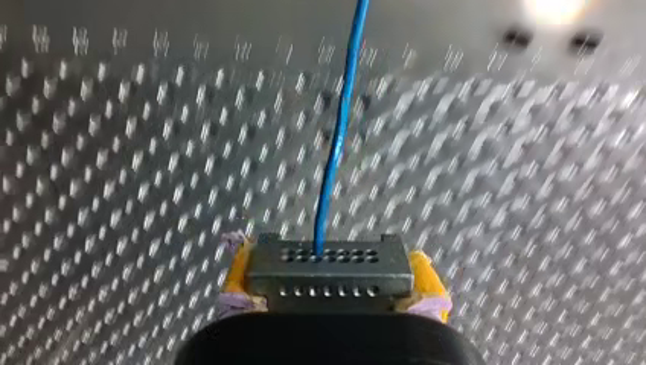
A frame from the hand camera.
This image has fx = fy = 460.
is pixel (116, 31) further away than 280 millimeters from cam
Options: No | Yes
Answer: No
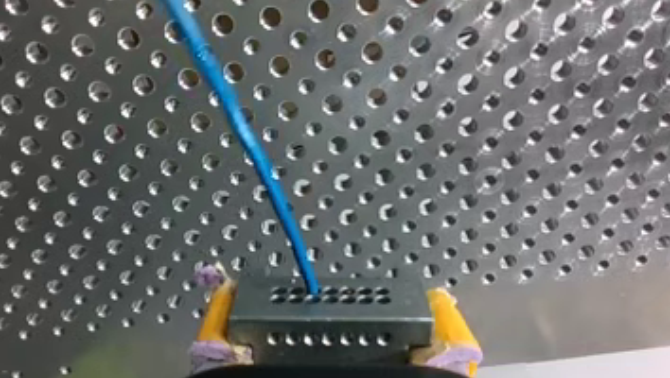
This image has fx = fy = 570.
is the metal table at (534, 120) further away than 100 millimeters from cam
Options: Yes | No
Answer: Yes
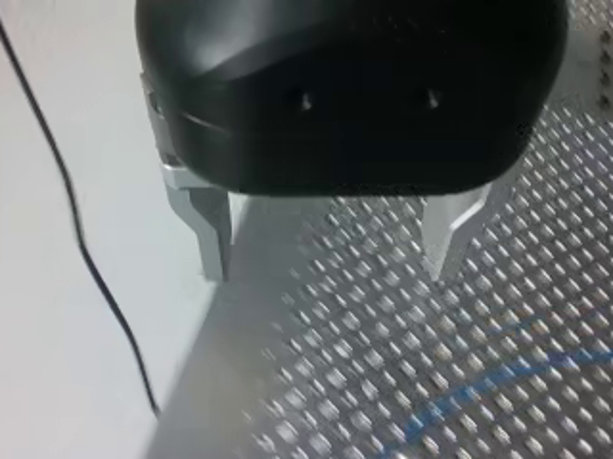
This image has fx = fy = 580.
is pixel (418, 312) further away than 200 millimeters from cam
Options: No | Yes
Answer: Yes
